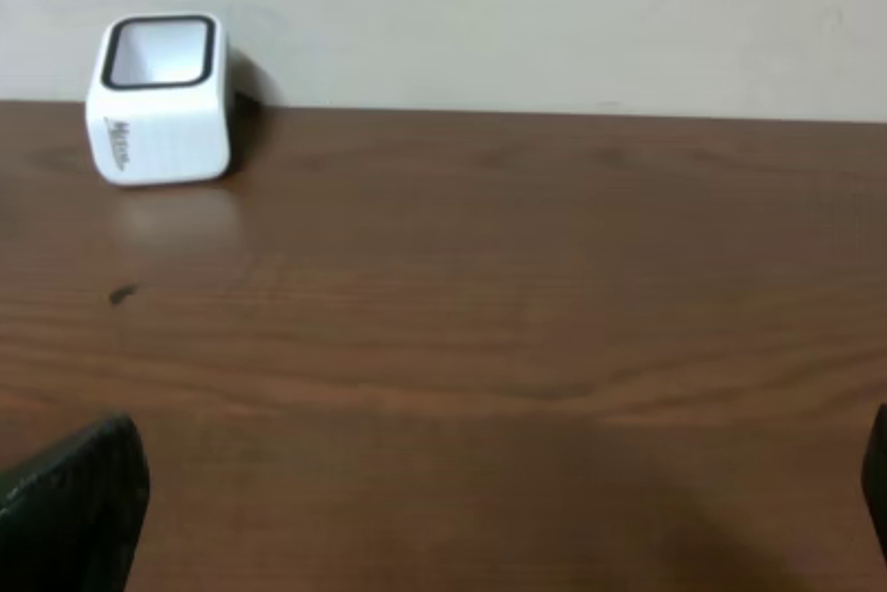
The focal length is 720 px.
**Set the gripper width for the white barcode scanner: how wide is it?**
89 mm

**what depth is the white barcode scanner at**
476 mm

